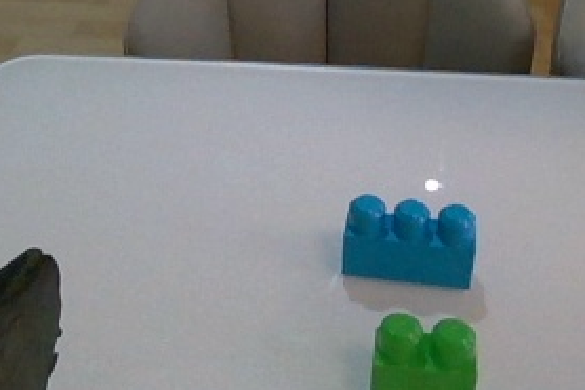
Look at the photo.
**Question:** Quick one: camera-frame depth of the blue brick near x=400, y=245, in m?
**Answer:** Approximately 0.599 m.

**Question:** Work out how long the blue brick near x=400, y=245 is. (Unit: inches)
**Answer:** Approximately 3.6 in.

